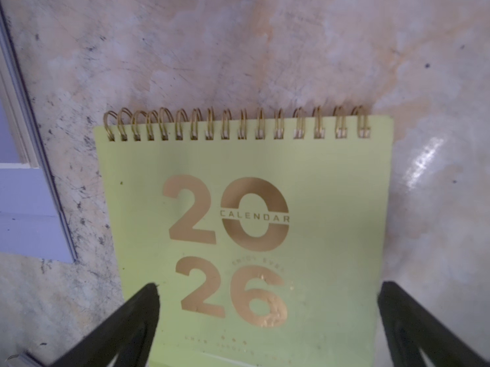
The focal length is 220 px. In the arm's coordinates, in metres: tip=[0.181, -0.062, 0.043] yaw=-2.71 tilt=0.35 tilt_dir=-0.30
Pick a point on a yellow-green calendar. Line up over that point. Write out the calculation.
Yellow-green calendar: pixel (317, 190)
Spot straight below the gripper: (277, 273)
Offset right in the image ≈ 0.017 m
Offset up in the image ≈ 0.043 m
Image right, in the arm's axes = (cos(yaw), sin(yaw)) = (cos(-2.71), sin(-2.71)) = (-0.908, -0.418)
Image up, in the arm's axes = (-sin(yaw), cos(yaw)) = (0.418, -0.908)
Move = offset right × image right + offset up × image up = 0.017 × (-0.908, -0.418) + 0.043 × (0.418, -0.908) = (0.003, -0.046) m
New position = tip + move = (0.181, -0.062) + (0.003, -0.046) = (0.184, -0.108) m
Length of the move = √(0.003² + (-0.046)²) = 0.046 m
Already lined up (within 0.02 m)? 0.046 ≥ 0.02, so no
